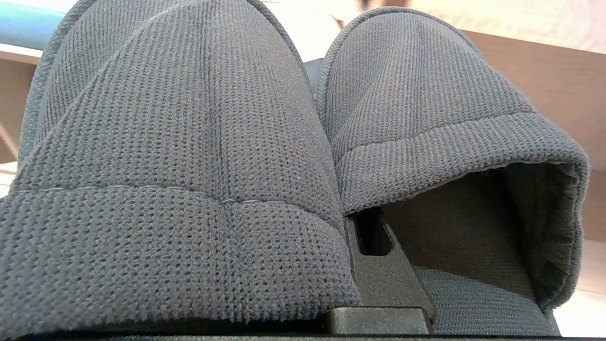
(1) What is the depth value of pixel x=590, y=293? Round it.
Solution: around 83 centimeters
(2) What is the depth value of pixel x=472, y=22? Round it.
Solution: around 52 centimeters
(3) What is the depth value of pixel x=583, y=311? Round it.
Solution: around 79 centimeters
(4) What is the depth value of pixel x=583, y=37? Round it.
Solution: around 51 centimeters
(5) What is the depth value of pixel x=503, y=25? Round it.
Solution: around 52 centimeters
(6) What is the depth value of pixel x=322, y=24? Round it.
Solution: around 54 centimeters
